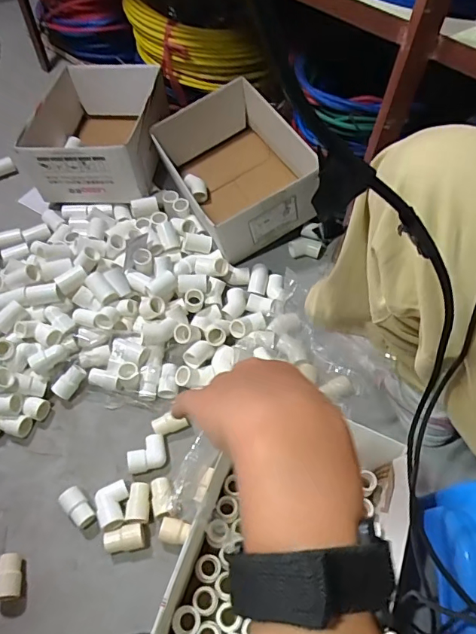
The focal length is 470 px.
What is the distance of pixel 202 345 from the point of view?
74.2 centimetres

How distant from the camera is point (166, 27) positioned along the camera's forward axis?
37.27 inches

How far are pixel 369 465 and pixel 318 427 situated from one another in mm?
472

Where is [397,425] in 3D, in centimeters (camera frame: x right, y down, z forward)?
(24.5, 16.6, 71.8)

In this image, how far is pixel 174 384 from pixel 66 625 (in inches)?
13.16

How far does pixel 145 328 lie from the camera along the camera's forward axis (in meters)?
0.74

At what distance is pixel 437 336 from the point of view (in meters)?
0.38

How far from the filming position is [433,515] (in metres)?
0.54

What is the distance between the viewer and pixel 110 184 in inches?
34.48

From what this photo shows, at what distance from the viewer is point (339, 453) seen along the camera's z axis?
193mm

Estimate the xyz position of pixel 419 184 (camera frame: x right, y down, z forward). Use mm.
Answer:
(139, -101, 357)

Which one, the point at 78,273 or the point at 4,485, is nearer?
the point at 4,485

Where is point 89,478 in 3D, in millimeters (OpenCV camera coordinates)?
(-211, 229, 665)

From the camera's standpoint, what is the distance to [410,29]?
0.52 m

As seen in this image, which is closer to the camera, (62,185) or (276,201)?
(276,201)

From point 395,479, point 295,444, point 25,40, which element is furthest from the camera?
point 25,40

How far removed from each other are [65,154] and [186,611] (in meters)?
0.74

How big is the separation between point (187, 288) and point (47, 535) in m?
0.41

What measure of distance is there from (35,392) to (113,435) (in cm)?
13.5

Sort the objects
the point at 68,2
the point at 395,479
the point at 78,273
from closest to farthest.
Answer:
the point at 395,479, the point at 78,273, the point at 68,2

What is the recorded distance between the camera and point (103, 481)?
663mm

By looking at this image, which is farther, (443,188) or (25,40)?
(25,40)

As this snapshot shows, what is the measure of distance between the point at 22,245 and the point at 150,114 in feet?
1.13
